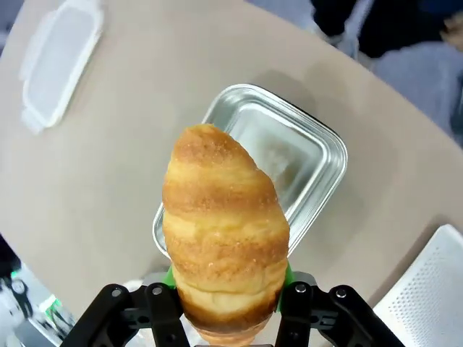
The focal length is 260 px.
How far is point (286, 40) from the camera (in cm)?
24.2
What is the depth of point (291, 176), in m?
0.27
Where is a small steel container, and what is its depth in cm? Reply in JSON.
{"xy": [294, 148], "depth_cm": 25.9}
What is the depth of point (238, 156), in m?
0.10
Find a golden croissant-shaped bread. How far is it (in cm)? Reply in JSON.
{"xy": [226, 227], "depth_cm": 9.1}
